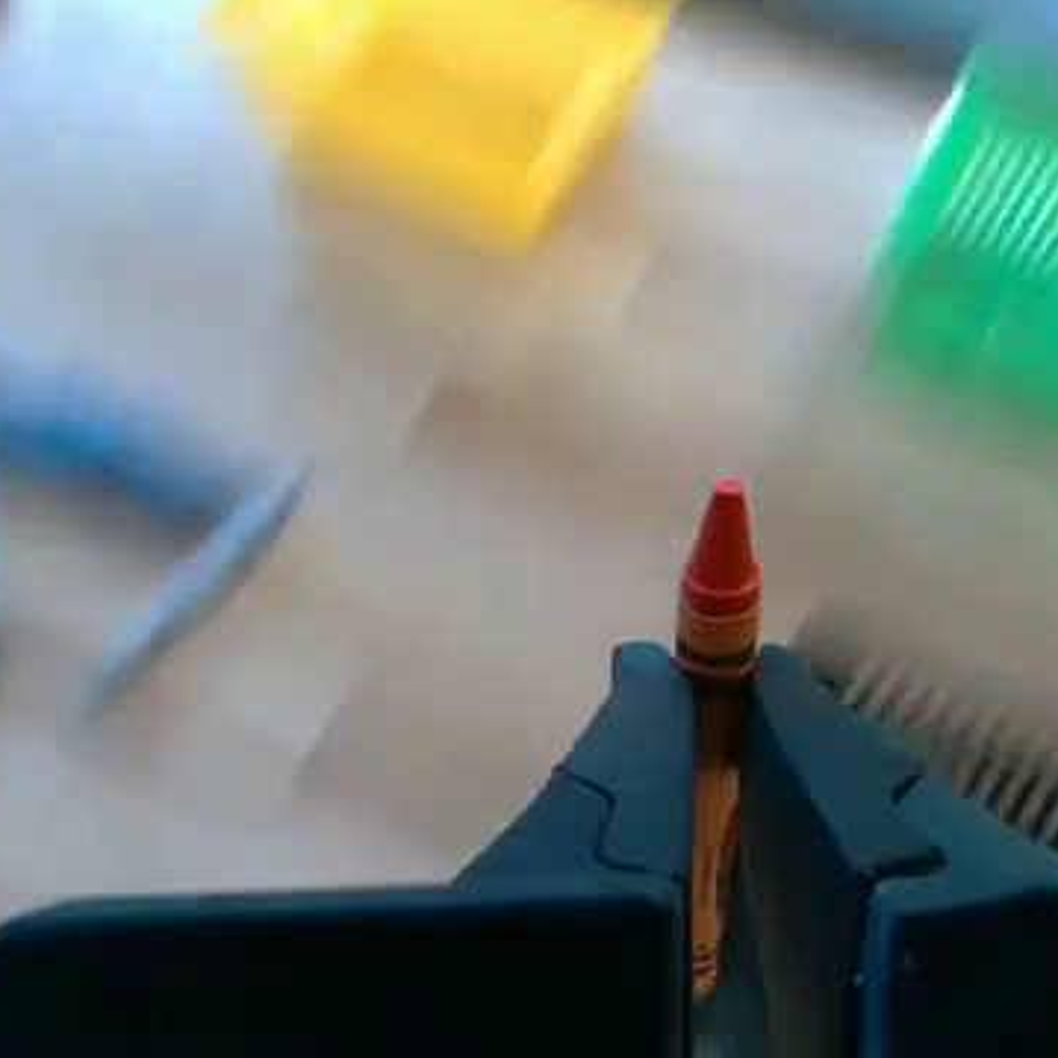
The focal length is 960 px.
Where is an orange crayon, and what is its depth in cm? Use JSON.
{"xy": [717, 632], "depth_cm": 9.4}
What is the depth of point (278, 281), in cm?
36.6
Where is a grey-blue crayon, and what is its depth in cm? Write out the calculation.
Position in the image: (225, 555)
Edges: (93, 689), (305, 476)
Apparent size = √((305 - 93)² + (689 - 476)²) = 301 px
Physical size ≈ 9.3 cm
Distance = focal length · physical size / apparent size = 960 · 9.3 / 301 = 29.7 cm
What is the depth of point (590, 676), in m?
0.304
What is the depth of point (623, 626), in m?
0.313
